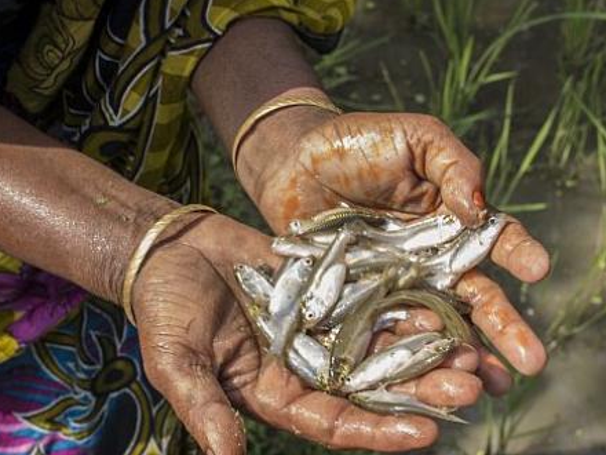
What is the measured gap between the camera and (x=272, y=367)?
4.01 feet

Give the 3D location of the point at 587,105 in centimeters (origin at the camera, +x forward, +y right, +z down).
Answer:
(280, 80, -34)

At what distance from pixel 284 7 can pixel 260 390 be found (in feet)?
1.76

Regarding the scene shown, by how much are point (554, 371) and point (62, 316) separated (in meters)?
1.47

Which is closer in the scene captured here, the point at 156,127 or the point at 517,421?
the point at 156,127

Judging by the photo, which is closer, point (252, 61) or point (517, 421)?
point (252, 61)

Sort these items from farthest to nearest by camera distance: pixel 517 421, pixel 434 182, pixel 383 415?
1. pixel 517 421
2. pixel 434 182
3. pixel 383 415

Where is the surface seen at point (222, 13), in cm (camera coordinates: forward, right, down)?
(134, -11, -29)

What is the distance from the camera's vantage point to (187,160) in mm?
1558

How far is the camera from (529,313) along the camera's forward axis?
256cm

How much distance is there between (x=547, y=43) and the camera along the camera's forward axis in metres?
3.07

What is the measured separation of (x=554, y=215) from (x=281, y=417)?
1.72 metres

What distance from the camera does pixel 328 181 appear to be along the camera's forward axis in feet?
4.45

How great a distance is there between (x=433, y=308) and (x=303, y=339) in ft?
0.60

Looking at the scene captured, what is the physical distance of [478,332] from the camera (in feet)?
4.71

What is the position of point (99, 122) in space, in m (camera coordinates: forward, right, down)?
(1.32, -0.27, -0.14)

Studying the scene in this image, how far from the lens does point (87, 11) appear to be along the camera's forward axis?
1.20 metres

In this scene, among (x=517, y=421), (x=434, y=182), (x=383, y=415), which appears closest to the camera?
(x=383, y=415)

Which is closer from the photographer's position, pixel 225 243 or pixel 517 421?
pixel 225 243

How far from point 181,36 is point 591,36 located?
76.2 inches

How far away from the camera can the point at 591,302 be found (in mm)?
2523

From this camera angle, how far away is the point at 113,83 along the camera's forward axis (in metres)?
1.30

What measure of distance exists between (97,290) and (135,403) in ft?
1.27
